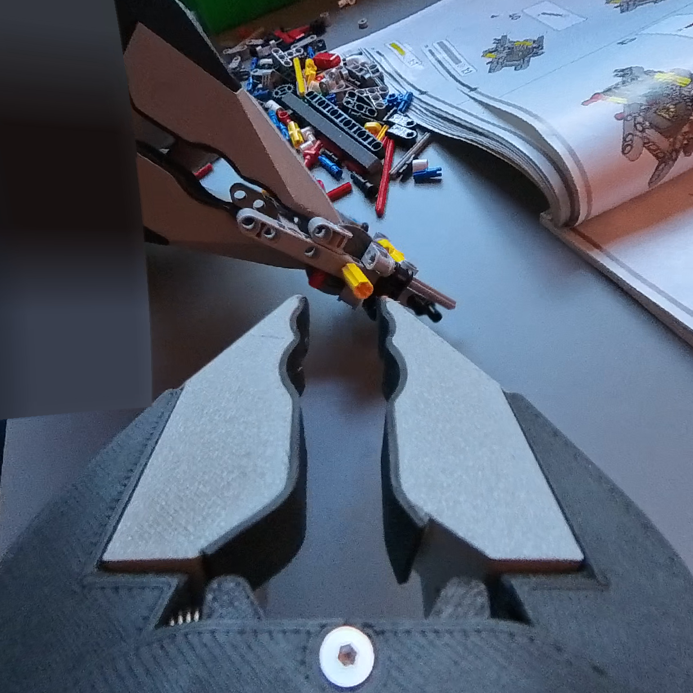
how far away is the spot at (413, 81) from the camera in this shot
(in meters)
Answer: 0.309
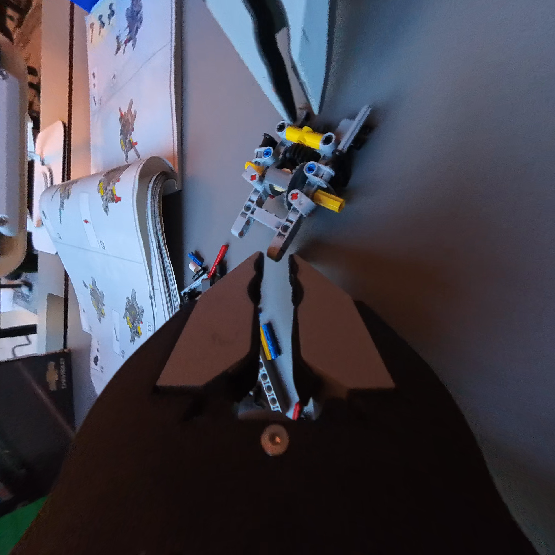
how far away is the spot at (188, 98) from the camera in this shot
(in meters)
Answer: 0.214
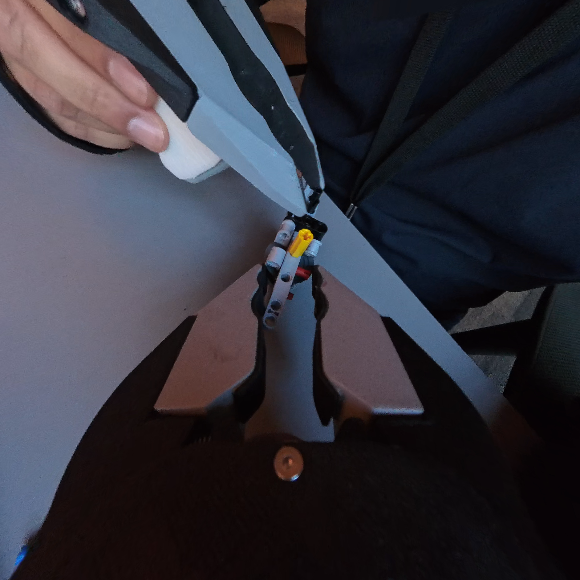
how far away is the spot at (6, 263) from the camera in this shot
(in meters)
Answer: 0.144
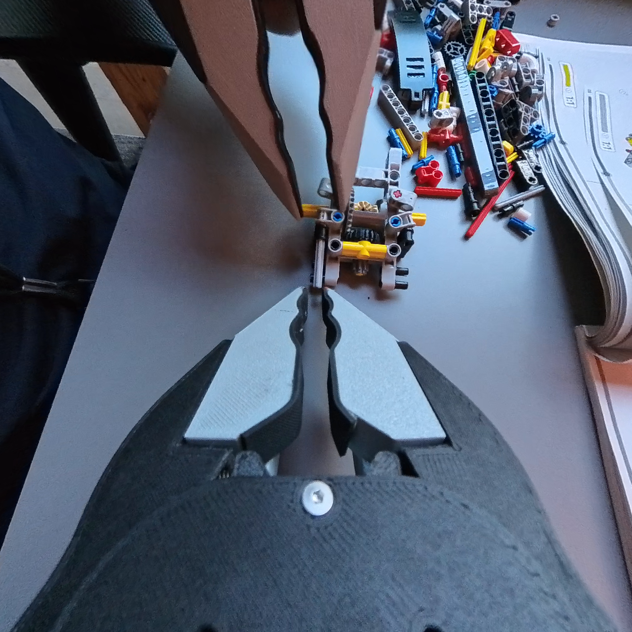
how far away is the spot at (334, 99) from the camera in this shot
(in meters)
Answer: 0.104
